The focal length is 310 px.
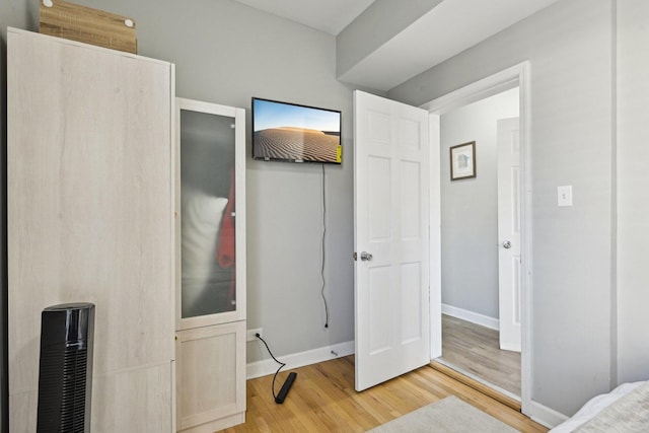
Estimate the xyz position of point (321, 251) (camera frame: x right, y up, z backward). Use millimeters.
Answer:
(-22, -310, -2684)

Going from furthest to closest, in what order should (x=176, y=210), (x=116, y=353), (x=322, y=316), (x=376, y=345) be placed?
(x=322, y=316) → (x=376, y=345) → (x=176, y=210) → (x=116, y=353)

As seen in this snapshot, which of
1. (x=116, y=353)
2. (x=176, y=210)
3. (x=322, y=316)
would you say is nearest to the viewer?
(x=116, y=353)

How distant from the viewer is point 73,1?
184 centimetres

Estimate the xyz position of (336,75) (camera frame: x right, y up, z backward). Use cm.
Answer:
(11, 127, -278)

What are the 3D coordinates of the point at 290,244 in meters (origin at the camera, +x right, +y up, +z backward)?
(-0.28, -0.23, -2.54)

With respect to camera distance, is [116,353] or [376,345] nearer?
[116,353]

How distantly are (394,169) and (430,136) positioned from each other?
60cm

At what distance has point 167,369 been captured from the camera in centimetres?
146

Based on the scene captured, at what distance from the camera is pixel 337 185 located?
2779mm

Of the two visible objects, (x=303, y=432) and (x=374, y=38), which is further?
(x=374, y=38)

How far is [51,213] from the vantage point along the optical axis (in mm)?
1254

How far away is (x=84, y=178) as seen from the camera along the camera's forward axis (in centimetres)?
131

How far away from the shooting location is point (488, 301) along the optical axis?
3.42m

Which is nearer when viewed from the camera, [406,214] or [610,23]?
[610,23]

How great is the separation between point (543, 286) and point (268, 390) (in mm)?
1939

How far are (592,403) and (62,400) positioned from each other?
76.6 inches

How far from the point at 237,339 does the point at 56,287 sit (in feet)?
3.12

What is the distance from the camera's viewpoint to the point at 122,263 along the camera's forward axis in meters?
1.38

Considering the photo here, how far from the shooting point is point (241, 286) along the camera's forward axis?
1.90 meters

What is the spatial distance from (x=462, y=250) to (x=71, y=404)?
3666mm

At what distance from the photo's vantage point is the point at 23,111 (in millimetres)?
1210

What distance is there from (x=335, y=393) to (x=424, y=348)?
34.6 inches
